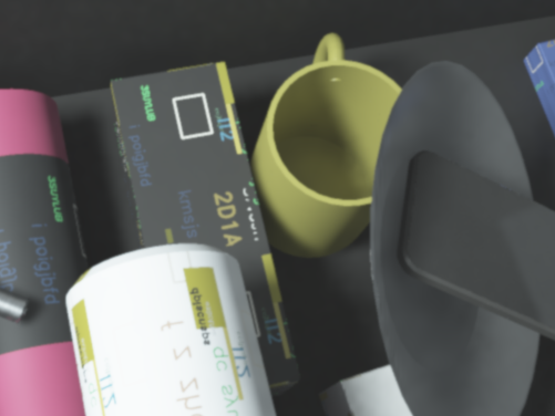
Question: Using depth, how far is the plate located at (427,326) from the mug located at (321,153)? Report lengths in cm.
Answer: 17.1

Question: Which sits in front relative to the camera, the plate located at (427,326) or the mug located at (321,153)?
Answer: plate

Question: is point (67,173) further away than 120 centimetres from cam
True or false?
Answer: false

